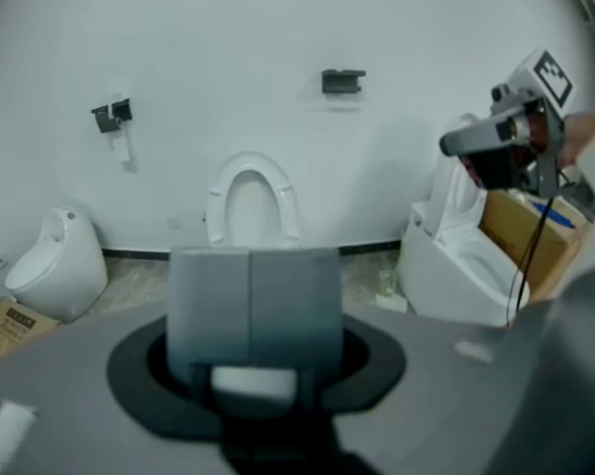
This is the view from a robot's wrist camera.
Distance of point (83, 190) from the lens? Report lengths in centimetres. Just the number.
78.0

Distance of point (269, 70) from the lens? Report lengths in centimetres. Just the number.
64.6

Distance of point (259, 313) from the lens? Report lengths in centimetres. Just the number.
7.3

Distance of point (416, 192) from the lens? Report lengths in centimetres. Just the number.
116.9

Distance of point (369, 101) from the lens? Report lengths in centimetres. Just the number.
80.0

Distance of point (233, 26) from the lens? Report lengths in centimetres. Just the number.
49.8

